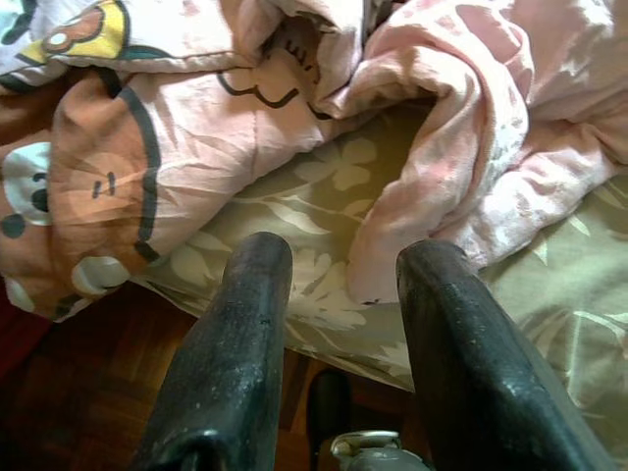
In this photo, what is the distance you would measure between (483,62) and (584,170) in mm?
123

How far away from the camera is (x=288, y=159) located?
258 mm

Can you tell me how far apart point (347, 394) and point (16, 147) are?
1.950 ft

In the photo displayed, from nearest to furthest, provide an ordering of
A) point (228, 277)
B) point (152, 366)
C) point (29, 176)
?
point (228, 277) → point (29, 176) → point (152, 366)

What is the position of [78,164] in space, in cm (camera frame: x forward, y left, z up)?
(24.1, 14.6, 3.9)

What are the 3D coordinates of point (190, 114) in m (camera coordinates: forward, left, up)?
(0.251, 0.081, 0.072)

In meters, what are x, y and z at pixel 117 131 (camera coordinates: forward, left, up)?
(0.246, 0.125, 0.060)

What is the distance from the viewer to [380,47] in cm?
21.6

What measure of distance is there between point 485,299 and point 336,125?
200 millimetres

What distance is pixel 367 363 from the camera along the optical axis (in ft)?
1.024

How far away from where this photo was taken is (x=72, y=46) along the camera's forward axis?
24.0 cm

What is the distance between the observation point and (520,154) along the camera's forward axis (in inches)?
10.54

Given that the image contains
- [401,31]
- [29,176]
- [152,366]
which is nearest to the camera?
[401,31]

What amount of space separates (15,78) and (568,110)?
1.126 feet

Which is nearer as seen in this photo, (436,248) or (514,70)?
(436,248)

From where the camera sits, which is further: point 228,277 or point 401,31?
point 401,31

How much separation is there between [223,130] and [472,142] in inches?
5.77

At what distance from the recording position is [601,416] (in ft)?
0.930

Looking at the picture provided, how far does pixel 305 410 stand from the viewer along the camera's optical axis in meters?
0.678

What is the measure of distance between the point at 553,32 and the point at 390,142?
0.380 ft

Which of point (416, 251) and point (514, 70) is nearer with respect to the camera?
point (416, 251)

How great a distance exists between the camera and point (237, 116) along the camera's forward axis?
0.823 ft

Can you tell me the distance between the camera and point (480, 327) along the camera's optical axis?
6.3 centimetres
